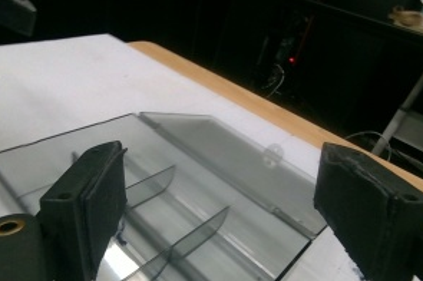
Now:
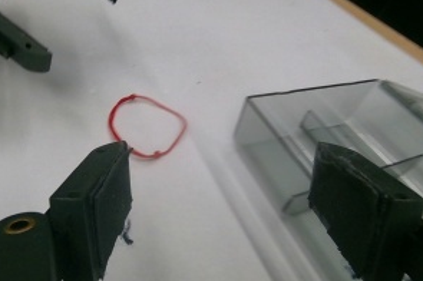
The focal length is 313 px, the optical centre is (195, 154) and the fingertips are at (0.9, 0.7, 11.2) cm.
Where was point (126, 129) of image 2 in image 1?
out of view
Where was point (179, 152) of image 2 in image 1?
out of view
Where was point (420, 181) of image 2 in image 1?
[188, 189]
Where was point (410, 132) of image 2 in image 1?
[159, 151]
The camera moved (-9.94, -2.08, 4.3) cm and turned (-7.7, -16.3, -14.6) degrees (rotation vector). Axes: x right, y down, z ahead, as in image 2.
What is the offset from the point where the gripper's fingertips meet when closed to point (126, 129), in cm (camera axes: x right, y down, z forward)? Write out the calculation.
In image 1: out of view, so can't triangulate
Depth by eye ≈ 21.5 cm
Right of the camera = (x - centre x) × depth / focal length = (126 - 195) × 21.5 / 313 = -4.7 cm
Down from the camera = (y - centre y) × depth / focal length = (129 - 154) × 21.5 / 313 = -1.7 cm
Offset = (right, down, depth) - fingertips = (-4.7, -1.7, 21.5) - (0.9, 0.7, 11.2) = (-5.6, -2.4, 10.3) cm
Between the fingers? no
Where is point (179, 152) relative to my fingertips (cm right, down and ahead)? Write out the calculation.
In image 1: out of view, so can't triangulate
Depth by eye ≈ 20.9 cm
Right of the camera = (x - centre x) × depth / focal length = (179 - 195) × 20.9 / 313 = -1.1 cm
Down from the camera = (y - centre y) × depth / focal length = (152 - 154) × 20.9 / 313 = -0.1 cm
Offset = (right, down, depth) - fingertips = (-1.1, -0.1, 20.9) - (0.9, 0.7, 11.2) = (-2.0, -0.8, 9.7) cm
Between the fingers? no
